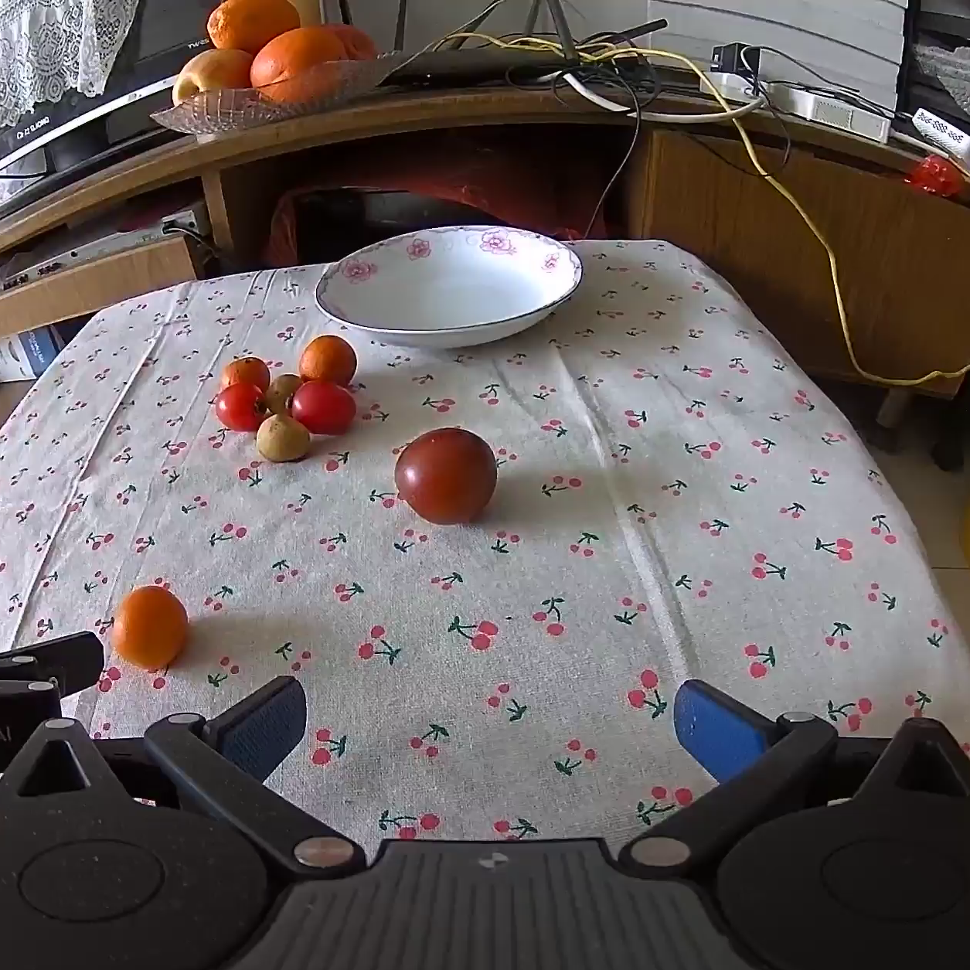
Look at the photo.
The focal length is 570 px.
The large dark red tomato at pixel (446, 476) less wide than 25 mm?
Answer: No
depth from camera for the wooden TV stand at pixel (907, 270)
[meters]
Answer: 0.425 m
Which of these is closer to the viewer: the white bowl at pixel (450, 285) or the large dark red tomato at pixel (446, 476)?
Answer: The large dark red tomato
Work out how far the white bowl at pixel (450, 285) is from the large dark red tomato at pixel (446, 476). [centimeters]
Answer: 24.1 cm
